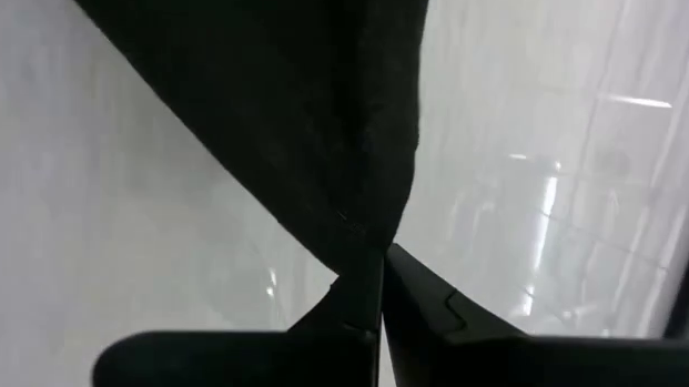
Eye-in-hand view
the depth at the point at (604, 238)? Report lengths in inches. Number only.
Answer: 13.5
the depth at the napkin @ (293, 114)? Report lengths in inches. Number only.
Answer: 6.8
the depth at the point at (82, 255)? Report lengths in inches. Number only.
Answer: 6.8
